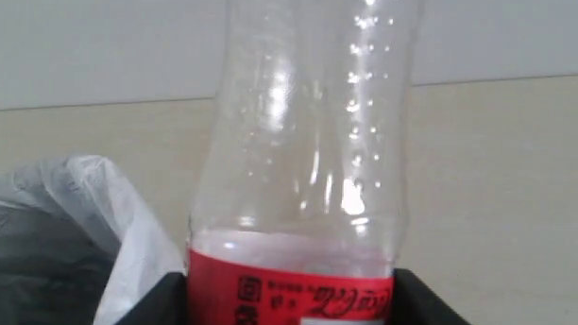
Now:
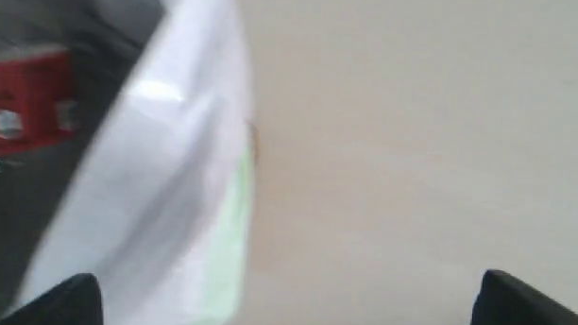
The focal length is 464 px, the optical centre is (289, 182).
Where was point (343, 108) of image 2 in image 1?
hidden
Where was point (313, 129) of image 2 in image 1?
hidden
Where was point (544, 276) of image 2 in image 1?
out of view
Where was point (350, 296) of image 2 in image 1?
out of view
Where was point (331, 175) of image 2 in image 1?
out of view
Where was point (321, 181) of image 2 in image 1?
out of view
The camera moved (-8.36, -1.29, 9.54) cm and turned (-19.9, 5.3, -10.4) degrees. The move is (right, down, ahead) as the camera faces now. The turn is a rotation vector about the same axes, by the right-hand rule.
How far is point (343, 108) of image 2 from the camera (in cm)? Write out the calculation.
Same point in image 1: hidden, so can't triangulate
Estimated depth: about 40.6 cm
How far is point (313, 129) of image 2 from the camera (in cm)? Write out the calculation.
Same point in image 1: hidden, so can't triangulate
Estimated depth: about 40.7 cm
